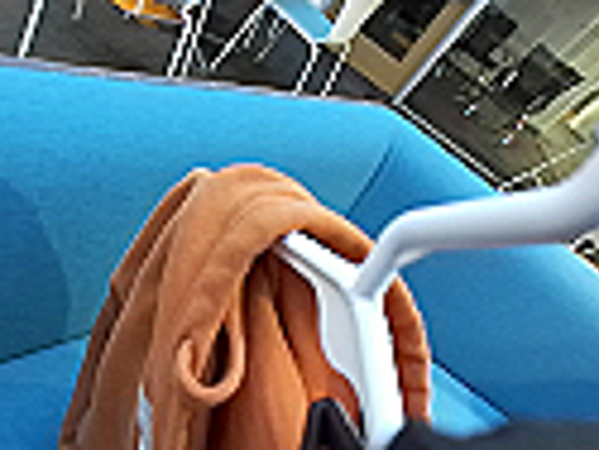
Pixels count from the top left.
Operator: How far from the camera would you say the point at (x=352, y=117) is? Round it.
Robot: roughly 0.68 meters
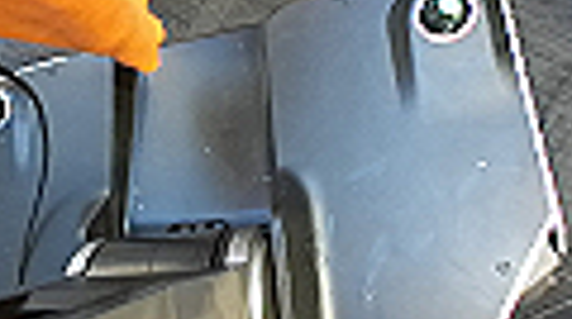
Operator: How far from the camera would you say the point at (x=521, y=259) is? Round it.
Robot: roughly 0.37 meters
